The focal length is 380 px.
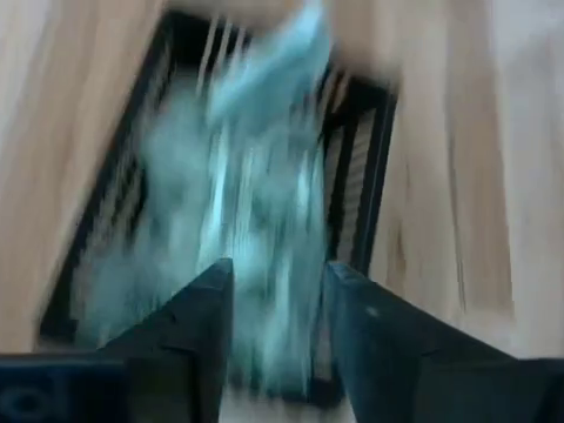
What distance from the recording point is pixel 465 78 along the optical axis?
285 millimetres

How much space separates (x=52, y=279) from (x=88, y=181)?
0.164 feet

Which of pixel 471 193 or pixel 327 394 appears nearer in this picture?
pixel 327 394

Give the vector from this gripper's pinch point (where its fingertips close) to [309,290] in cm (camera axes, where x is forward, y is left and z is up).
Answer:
(5.2, -1.1, -1.3)

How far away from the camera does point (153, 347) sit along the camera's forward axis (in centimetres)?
5.8

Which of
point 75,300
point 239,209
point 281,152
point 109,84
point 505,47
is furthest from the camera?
point 505,47

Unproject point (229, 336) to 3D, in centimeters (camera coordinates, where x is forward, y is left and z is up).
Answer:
(10.0, 1.4, -3.3)

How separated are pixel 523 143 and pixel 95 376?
32.1 cm

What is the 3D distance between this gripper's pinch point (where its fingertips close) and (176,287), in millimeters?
55

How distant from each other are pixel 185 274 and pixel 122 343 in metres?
0.085

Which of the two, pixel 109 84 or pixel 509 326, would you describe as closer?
pixel 109 84

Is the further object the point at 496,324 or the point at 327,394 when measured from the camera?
the point at 496,324

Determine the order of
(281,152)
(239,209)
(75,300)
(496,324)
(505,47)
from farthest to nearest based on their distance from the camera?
(505,47) > (496,324) > (281,152) > (239,209) > (75,300)

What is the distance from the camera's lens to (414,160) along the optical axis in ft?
0.822

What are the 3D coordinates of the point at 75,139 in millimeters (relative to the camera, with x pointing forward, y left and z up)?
(186, 105, 37)

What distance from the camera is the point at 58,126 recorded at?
18.4 cm

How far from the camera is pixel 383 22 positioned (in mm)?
273

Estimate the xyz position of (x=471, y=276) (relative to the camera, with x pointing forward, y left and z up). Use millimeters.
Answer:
(241, -115, -40)

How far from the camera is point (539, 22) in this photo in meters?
0.327

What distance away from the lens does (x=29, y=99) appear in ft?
0.600

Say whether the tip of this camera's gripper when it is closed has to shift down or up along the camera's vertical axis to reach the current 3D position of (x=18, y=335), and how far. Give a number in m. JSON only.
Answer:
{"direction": "down", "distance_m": 0.035}

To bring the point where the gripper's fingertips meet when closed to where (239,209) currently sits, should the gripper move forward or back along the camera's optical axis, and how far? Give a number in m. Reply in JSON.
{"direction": "forward", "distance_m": 0.043}

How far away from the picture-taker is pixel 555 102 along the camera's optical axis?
0.308 meters

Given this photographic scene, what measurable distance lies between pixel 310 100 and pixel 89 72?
119 mm

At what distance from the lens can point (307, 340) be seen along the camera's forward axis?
153 millimetres

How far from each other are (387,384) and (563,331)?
244 millimetres
